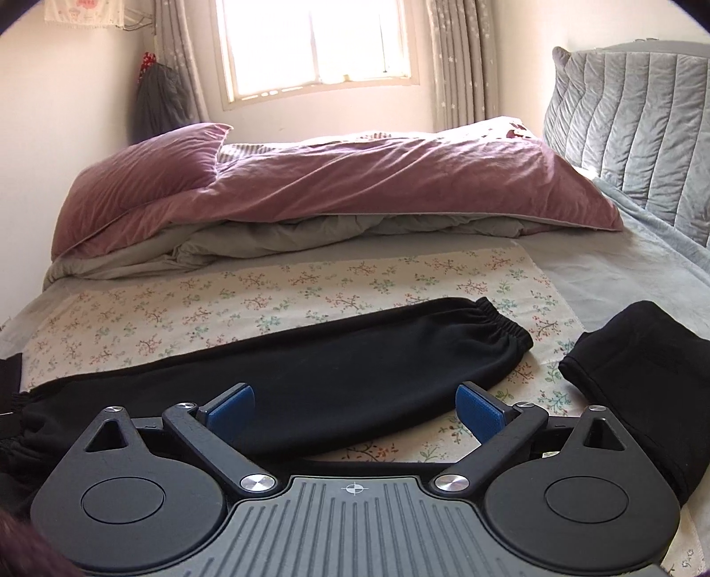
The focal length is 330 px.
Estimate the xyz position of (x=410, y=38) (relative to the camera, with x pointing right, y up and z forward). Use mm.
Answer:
(376, 1917, 1773)

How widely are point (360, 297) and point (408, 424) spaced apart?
10.63 inches

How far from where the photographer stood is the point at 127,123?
1.705 metres

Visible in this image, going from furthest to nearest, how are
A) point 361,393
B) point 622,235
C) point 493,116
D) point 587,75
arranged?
1. point 493,116
2. point 587,75
3. point 622,235
4. point 361,393

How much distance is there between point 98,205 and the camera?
0.706 meters

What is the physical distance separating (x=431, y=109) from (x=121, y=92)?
2.320m

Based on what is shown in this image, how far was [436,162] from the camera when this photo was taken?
0.686 m

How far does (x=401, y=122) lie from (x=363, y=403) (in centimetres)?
235.2

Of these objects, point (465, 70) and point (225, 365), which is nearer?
point (225, 365)

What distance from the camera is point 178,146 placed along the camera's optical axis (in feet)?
2.400

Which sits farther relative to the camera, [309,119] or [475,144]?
[309,119]

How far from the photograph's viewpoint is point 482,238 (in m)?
0.702

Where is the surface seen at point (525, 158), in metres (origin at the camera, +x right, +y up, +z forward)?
(0.428, 0.379, 0.708)

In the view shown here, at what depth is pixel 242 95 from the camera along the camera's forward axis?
6.745 ft

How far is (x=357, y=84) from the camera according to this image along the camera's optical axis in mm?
2020

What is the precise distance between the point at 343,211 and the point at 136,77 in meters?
2.464

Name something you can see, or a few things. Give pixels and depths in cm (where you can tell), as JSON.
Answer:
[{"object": "duvet", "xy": [377, 187], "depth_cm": 66.9}, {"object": "folded black garment", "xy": [644, 369]}, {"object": "cuff", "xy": [505, 326], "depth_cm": 42.9}, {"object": "pants", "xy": [355, 382], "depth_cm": 38.5}]

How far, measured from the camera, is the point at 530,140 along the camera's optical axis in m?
0.799
